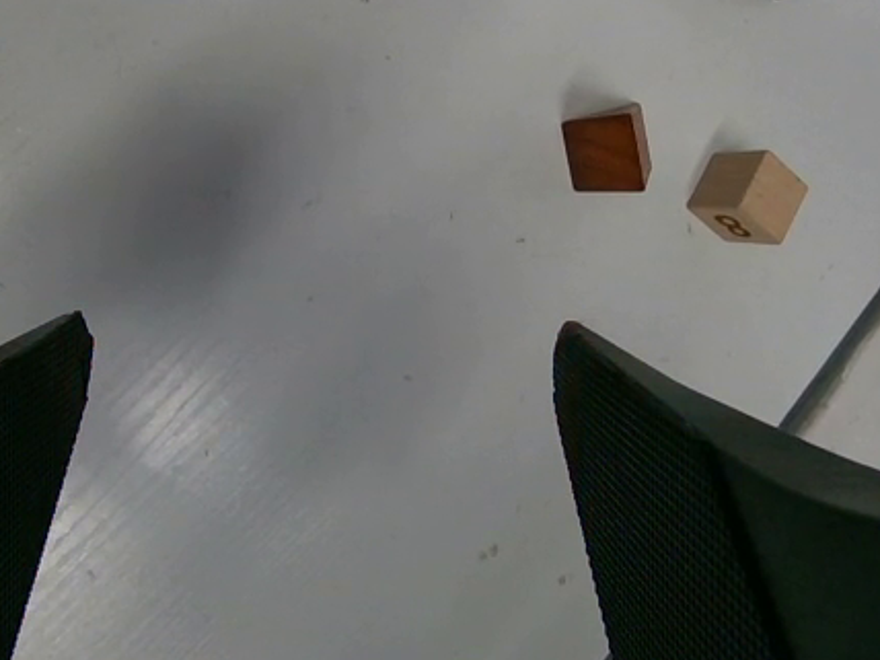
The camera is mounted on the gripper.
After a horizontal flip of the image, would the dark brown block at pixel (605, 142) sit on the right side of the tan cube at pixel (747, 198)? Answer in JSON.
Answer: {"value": "yes"}
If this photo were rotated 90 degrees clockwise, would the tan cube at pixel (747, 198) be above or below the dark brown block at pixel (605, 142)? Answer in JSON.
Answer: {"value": "below"}
